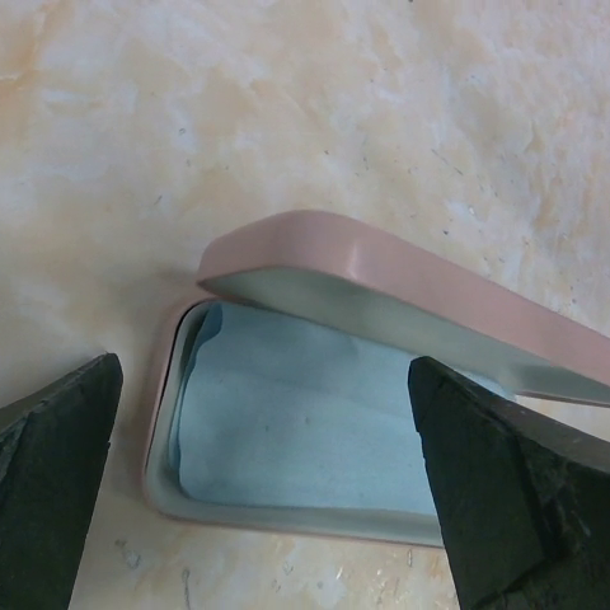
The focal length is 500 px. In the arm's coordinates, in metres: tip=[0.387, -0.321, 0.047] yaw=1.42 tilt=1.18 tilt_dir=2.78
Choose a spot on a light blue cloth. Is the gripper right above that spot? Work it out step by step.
Light blue cloth: at (296, 418)
Spot straight below the gripper: (232, 378)
Error right in the image ≈ 0.028 m
Error up in the image ≈ -0.013 m
Image right, in the arm's axes = (cos(yaw), sin(yaw)) = (cos(1.42), sin(1.42)) = (0.150, 0.989)
Image up, in the arm's axes = (-sin(yaw), cos(yaw)) = (-0.989, 0.150)
Move = error right × image right + error up × image up = 0.028 × (0.150, 0.989) + (-0.013) × (-0.989, 0.150) = (0.017, 0.026) m
Target = tip + move = (0.387, -0.321) + (0.017, 0.026) = (0.404, -0.295) m
Length of the move = √(0.017² + 0.026²) = 0.031 m
Lined up (within 0.02 m)? 0.031 ≥ 0.02, so no
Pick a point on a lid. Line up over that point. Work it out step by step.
Lid: at (324, 267)
Spot straight below the gripper: (232, 378)
Error right in the image ≈ -0.012 m, ignoring height (the point only appears right of the landing spot because of the viewpoint)
Error up in the image ≈ 0.013 m
Image right, in the arm's axes = (cos(yaw), sin(yaw)) = (cos(1.42), sin(1.42)) = (0.150, 0.989)
Image up, in the arm's axes = (-sin(yaw), cos(yaw)) = (-0.989, 0.150)
Move = error right × image right + error up × image up = -0.012 × (0.150, 0.989) + 0.013 × (-0.989, 0.150) = (-0.015, -0.010) m
Target = tip + move = (0.387, -0.321) + (-0.015, -0.010) = (0.372, -0.331) m
Length of the move = √((-0.015)² + (-0.010)²) = 0.018 m
Already lined up (within 0.02 m)? 0.018 < 0.02, so yes
